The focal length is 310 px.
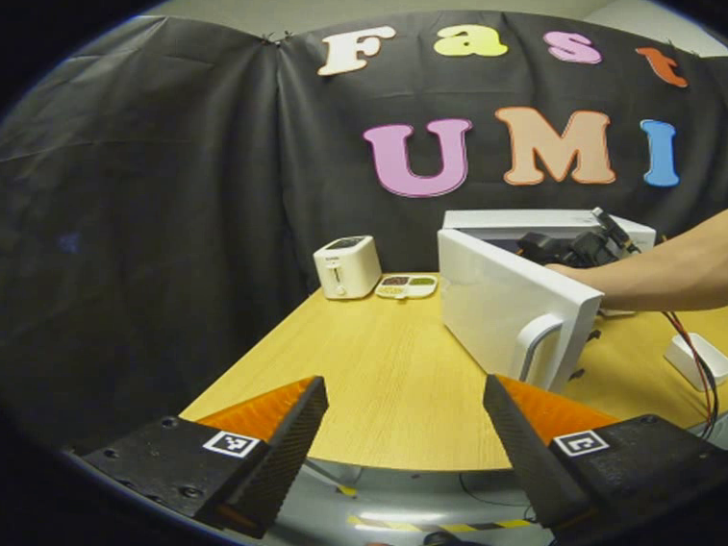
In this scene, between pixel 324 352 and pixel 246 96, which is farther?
pixel 246 96

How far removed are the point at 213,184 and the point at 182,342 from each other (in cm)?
47.9

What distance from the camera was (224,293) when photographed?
0.80 m

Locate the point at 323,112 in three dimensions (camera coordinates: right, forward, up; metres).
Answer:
(-0.144, 0.840, 0.565)

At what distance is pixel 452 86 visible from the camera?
696 mm

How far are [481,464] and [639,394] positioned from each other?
10.77 inches

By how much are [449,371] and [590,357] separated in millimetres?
254

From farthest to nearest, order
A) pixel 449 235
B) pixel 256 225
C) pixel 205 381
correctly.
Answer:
pixel 256 225 > pixel 205 381 > pixel 449 235

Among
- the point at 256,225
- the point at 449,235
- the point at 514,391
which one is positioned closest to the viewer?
the point at 514,391

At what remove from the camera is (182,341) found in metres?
0.68

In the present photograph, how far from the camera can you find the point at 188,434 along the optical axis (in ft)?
0.24

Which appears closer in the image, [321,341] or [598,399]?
[598,399]

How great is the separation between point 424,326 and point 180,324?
60.4 cm

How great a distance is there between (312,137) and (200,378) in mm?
859

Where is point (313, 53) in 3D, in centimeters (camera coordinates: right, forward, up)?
(-20.9, 77.3, 83.1)

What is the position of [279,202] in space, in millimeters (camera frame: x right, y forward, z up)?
(-277, 940, 254)

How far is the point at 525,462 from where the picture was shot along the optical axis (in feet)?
0.25

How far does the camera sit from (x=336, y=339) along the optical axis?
0.61 metres

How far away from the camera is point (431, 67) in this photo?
69.2 cm

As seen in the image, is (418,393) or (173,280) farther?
(173,280)

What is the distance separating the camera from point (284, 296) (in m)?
0.99

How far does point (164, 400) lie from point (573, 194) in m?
1.28

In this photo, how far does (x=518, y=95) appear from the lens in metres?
0.64
